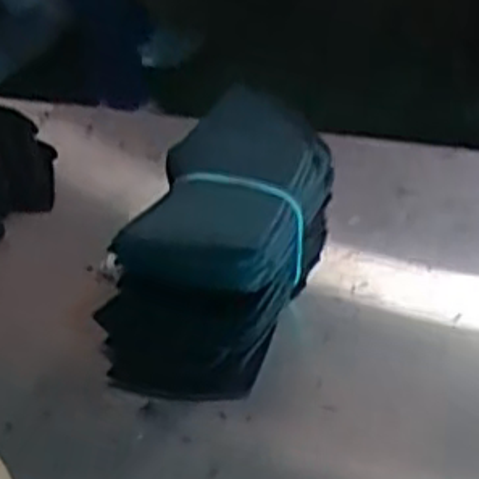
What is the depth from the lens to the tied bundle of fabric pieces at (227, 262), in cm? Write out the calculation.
Opposite edges: (291, 109), (139, 394)
Actual size parallel to the image plane ≈ 16.4 cm
Apparent size = √((291 - 139)² + (394 - 109)²) = 323 px
Focal length ≈ 950 px
Distance = focal length × actual size / apparent size = 950 × 16.4 / 323 = 48.2 cm
